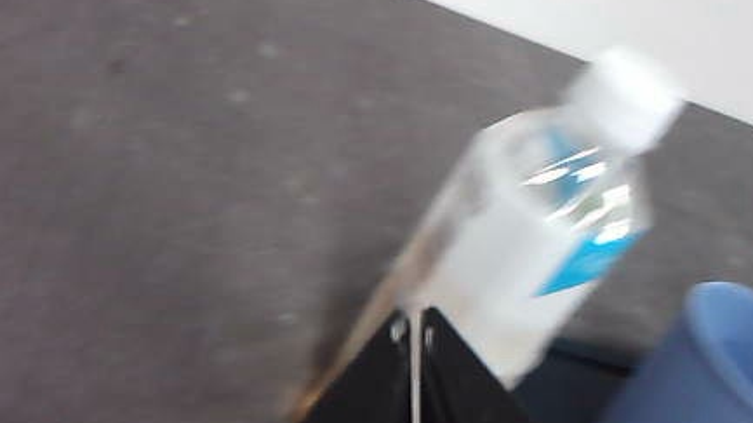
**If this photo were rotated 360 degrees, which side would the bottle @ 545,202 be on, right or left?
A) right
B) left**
A

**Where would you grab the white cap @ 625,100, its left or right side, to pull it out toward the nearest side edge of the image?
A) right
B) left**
A

